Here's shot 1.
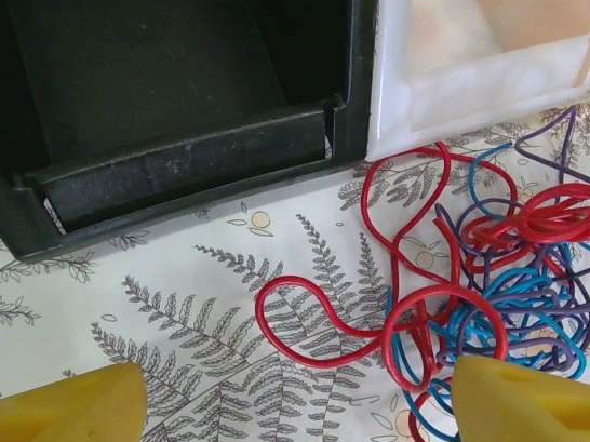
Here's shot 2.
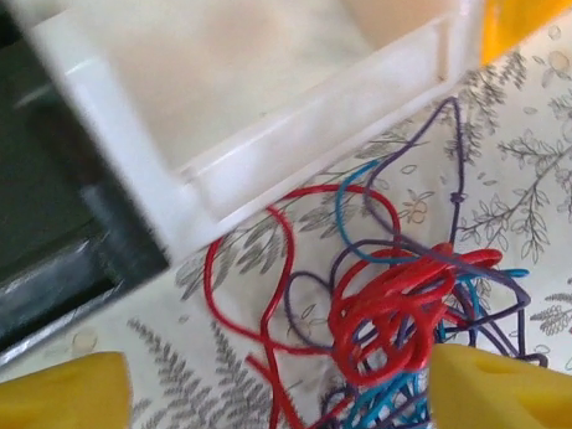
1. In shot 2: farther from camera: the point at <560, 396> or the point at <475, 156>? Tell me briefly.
The point at <475, 156> is the more distant one.
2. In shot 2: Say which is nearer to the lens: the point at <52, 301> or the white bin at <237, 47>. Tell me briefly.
Pretty sure it's the point at <52, 301>.
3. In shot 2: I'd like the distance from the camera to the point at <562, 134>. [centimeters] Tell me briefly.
The point at <562, 134> sits about 20.3 centimetres away.
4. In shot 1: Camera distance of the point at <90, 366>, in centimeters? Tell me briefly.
It's roughly 14.6 centimetres from the lens.
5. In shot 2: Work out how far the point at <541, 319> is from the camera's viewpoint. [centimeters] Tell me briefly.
The depth is 19.0 centimetres.
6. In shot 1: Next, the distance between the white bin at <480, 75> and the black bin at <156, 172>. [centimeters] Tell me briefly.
Around 12.1 centimetres.
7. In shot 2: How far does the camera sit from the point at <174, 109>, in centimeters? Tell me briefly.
Looks like 17.5 centimetres.
